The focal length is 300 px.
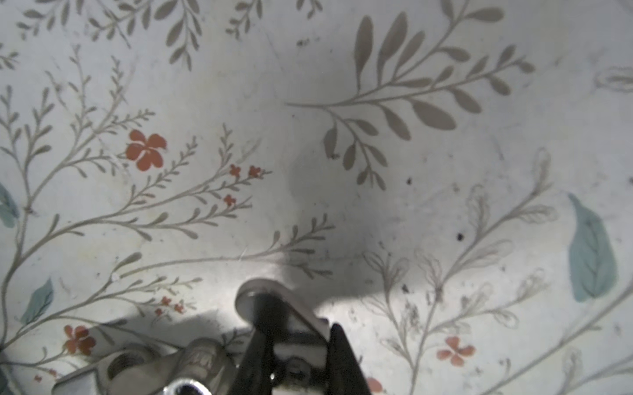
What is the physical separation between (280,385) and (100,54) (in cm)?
10.9

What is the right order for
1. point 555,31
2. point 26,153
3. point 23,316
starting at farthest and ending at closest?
1. point 23,316
2. point 26,153
3. point 555,31

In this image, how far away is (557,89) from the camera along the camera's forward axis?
0.272 ft

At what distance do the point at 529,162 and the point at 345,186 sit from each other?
5.4 cm

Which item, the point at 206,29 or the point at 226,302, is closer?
the point at 206,29

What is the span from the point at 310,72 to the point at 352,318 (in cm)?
8.2

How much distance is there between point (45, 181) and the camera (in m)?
0.104

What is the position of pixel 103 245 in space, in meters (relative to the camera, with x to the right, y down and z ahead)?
(-0.082, 0.017, 0.111)

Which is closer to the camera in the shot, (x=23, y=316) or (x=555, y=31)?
(x=555, y=31)

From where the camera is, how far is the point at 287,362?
8.6cm

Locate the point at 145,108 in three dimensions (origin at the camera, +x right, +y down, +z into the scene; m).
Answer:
(-0.057, -0.028, 0.093)

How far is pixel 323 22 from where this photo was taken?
0.081 metres

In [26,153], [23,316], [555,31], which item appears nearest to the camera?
[555,31]

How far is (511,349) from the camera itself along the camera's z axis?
4.35 inches

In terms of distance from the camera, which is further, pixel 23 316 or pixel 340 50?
pixel 23 316

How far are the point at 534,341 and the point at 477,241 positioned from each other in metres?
0.041

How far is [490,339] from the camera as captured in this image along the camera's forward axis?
0.361ft

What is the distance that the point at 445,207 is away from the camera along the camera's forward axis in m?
0.096

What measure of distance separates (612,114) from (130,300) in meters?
0.171

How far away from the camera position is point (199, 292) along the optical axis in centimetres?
11.4

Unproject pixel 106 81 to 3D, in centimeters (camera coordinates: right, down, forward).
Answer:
(-6.9, -3.6, 9.1)

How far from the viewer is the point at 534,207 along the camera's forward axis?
94 mm
